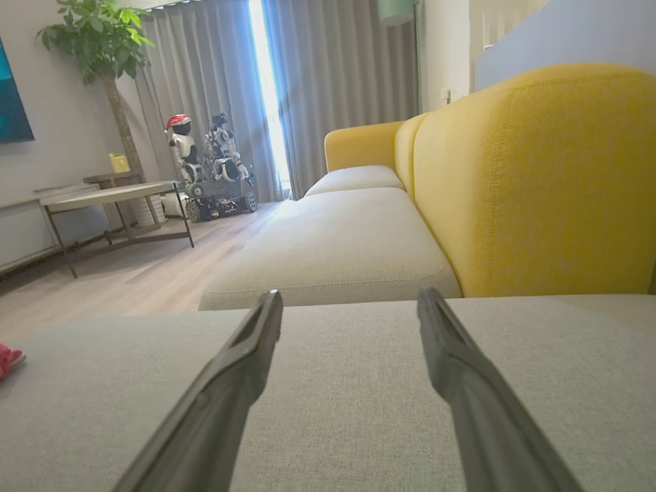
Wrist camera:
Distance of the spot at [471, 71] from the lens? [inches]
Approximately 65.5 inches.
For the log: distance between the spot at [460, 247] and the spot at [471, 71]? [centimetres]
My estimate is 137.3 centimetres.
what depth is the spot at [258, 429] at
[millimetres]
Roughly 274 millimetres from the viewpoint.
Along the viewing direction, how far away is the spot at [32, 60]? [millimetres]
That's 2672 millimetres.
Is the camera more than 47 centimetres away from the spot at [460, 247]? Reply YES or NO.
YES
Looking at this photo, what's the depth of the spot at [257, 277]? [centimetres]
73.1 centimetres.
